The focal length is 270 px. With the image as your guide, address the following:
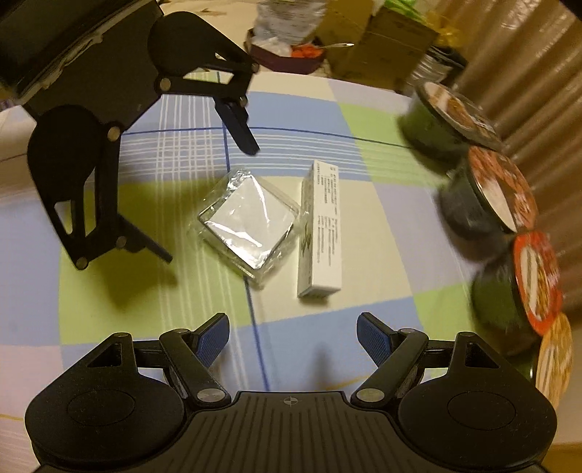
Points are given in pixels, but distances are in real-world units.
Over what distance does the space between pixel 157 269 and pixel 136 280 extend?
0.065 ft

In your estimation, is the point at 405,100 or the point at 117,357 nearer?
the point at 117,357

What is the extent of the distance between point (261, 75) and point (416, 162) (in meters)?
0.270

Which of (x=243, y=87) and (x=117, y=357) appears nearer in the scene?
(x=117, y=357)

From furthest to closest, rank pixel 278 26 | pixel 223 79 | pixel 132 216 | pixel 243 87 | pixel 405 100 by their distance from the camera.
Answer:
pixel 278 26
pixel 405 100
pixel 223 79
pixel 132 216
pixel 243 87

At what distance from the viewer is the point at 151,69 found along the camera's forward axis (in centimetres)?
10.2

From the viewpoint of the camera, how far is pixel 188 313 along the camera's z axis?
7.70 inches

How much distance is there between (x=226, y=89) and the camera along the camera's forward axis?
143 millimetres

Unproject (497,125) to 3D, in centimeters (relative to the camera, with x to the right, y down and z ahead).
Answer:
(107.8, -61.8, 96.4)

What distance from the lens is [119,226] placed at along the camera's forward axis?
4.78 inches

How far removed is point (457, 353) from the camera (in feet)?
0.220

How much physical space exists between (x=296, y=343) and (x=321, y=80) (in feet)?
1.297

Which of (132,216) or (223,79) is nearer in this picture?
(132,216)

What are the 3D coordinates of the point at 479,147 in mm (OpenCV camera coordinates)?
(304, -157, 327)

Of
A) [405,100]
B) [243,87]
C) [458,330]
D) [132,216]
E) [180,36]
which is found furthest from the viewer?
[405,100]

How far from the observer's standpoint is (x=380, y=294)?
0.850 feet

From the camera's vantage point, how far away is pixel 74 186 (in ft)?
0.307

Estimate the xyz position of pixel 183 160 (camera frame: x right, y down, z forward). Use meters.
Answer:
(-0.101, -0.085, 0.247)

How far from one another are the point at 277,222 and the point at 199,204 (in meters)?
0.076

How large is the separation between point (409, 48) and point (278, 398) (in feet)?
4.496

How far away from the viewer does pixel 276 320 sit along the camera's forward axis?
21.7 cm

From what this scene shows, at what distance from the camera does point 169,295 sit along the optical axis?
196 mm

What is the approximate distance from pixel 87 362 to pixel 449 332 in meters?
0.336
